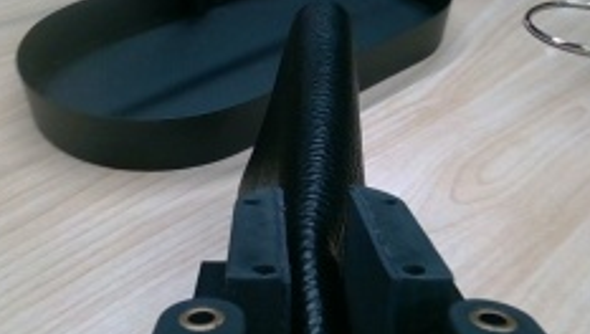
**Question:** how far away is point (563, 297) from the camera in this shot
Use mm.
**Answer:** 221 millimetres.

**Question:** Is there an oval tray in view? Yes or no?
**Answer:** Yes.

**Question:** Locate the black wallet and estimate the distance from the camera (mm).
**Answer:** (315, 140), 159 millimetres

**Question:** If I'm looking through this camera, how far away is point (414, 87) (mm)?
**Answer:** 339 millimetres.

